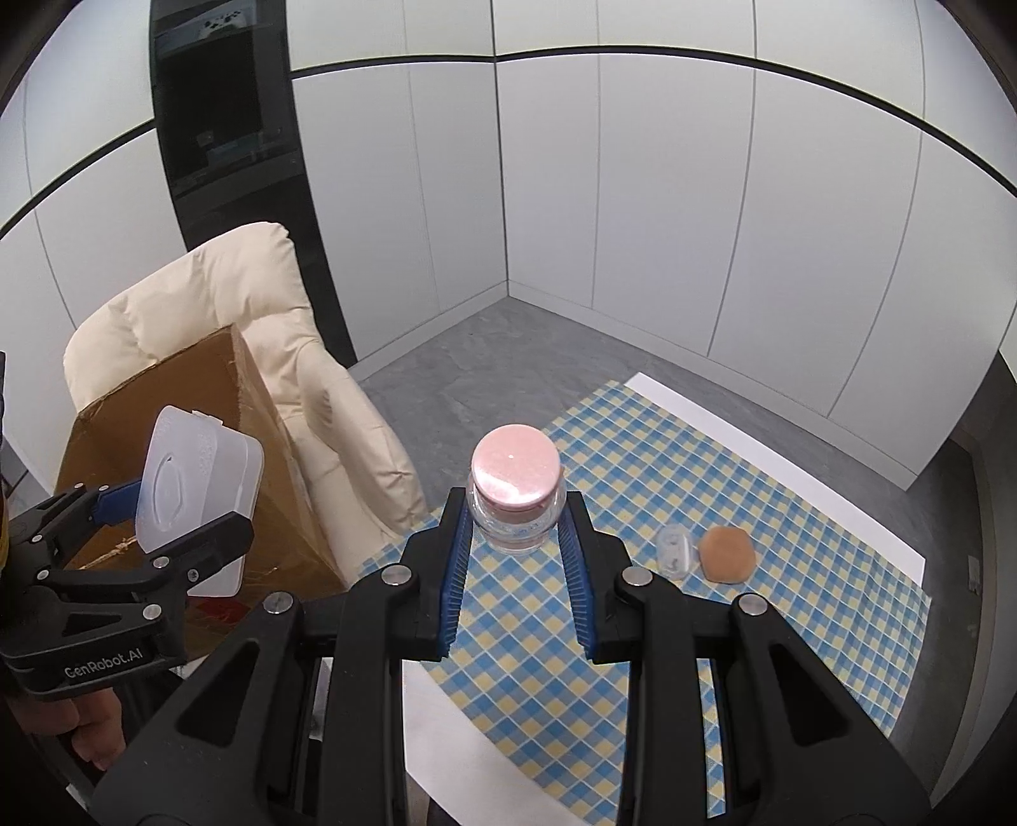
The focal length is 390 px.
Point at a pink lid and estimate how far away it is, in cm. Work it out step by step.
Pixel: (517, 466)
Endpoints: (485, 497), (547, 436)
Apparent size = sqrt((547 - 485)^2 + (497 - 436)^2) = 87 px
Real size: about 2.1 cm
Distance from the camera = focal length * real size / apparent size = 390 * 2.1 / 87 = 9.4 cm
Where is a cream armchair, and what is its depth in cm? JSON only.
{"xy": [241, 279], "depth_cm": 51.4}
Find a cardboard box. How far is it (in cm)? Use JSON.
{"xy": [213, 377], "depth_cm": 40.5}
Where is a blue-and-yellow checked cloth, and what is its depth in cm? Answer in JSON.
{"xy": [517, 672], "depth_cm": 27.8}
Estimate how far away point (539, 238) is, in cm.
141.6
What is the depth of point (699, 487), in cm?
41.0
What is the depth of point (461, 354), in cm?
140.3
